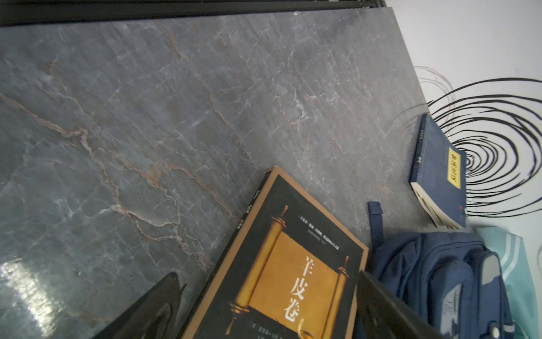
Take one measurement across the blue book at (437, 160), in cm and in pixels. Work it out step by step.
Physical span ≈ 20.0 cm
Edges: (437, 225), (438, 126)
Apparent span = √((438 - 437)² + (225 - 126)²) = 99 px
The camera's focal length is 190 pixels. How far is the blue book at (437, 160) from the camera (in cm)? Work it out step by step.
Depth = focal length × physical span / apparent span = 190 × 20.0 / 99 = 38.4 cm
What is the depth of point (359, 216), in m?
0.247
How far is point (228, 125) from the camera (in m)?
0.170
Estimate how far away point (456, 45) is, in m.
0.405
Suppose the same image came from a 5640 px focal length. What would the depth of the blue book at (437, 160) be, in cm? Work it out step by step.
Depth = focal length × physical span / apparent span = 5640 × 20.0 / 99 = 1139.4 cm
